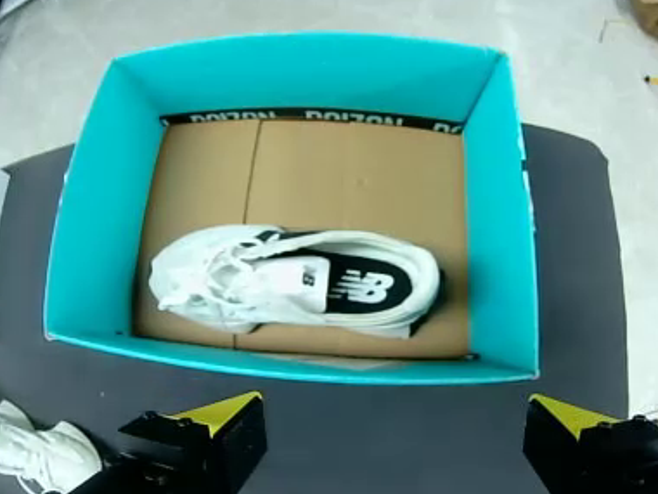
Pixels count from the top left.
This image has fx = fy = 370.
Camera-to-spot at (99,278) range? Use millimeters. Return JSON.
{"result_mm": 332}
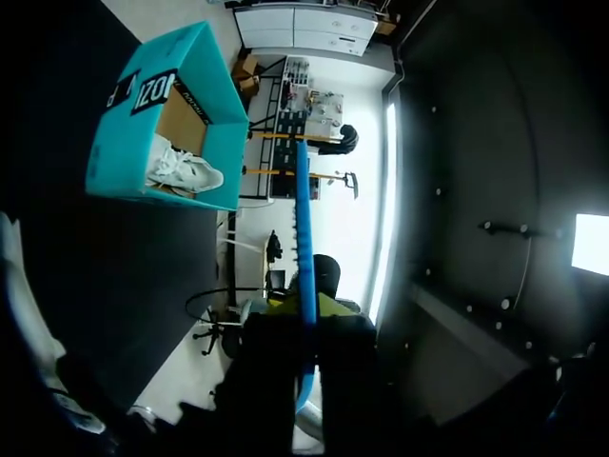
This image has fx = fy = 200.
Camera-to-spot at (361,97) range? Use millimeters. Return JSON.
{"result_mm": 3029}
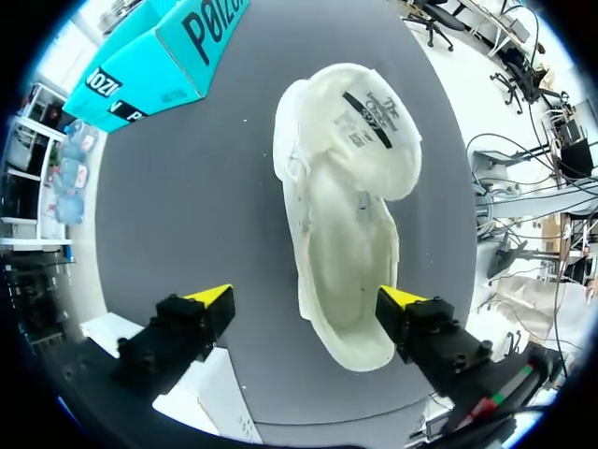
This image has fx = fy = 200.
Camera-to-spot at (186,190) range? Use millimeters. Return JSON.
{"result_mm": 228}
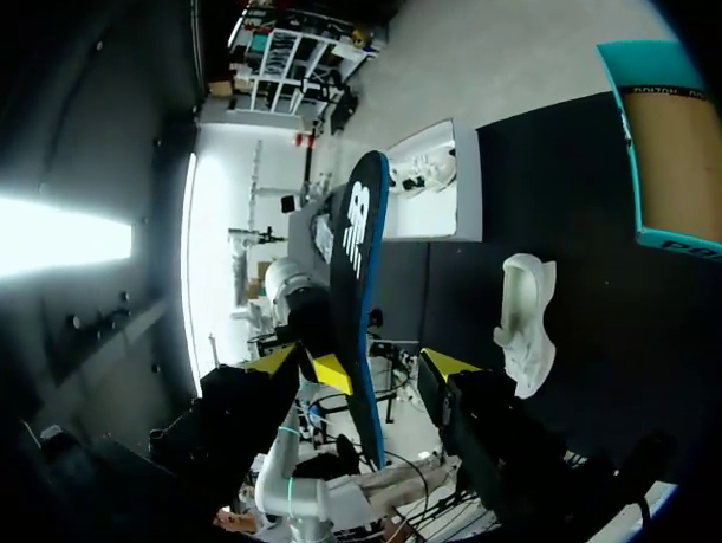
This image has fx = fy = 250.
Camera-to-spot at (183,308) range? Use millimeters. Return JSON.
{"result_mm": 3868}
